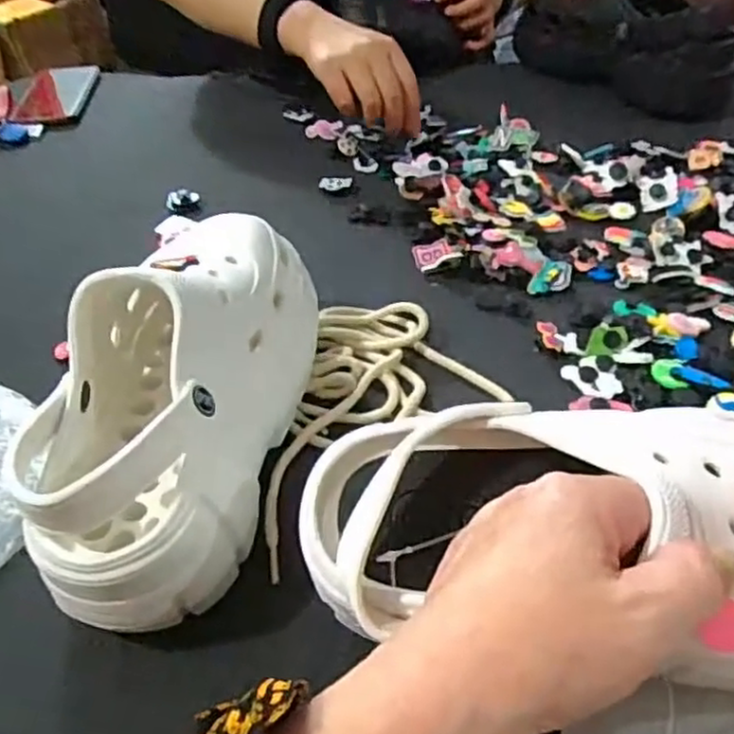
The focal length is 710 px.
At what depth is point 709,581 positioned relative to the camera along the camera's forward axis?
0.704 feet

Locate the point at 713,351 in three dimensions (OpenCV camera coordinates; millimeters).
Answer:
(213, -9, 445)

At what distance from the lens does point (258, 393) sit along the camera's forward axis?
0.382 m

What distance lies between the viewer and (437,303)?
51.8 centimetres

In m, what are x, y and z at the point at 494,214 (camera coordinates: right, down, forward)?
(0.104, -0.125, 0.585)

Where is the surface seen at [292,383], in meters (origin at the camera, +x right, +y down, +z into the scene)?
(-0.044, 0.009, 0.421)

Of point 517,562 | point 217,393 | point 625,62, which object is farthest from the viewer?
point 625,62

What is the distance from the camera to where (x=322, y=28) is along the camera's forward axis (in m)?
0.662

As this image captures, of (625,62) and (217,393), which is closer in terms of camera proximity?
(217,393)

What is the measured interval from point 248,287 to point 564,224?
0.305 m

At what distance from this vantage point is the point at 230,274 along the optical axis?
1.273 ft

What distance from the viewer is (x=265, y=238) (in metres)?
0.425

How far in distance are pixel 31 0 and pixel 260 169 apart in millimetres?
2013

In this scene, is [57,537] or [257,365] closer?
[57,537]

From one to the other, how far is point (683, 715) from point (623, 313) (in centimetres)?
26.0

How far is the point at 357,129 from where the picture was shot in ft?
2.337

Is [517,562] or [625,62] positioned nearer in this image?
[517,562]

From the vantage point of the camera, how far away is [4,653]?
0.384 meters

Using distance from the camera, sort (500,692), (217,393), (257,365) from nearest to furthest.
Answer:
(500,692), (217,393), (257,365)

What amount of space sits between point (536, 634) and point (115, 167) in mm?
651

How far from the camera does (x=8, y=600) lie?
1.249 feet

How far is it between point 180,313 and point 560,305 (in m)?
0.280

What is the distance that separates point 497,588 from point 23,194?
2.092 feet
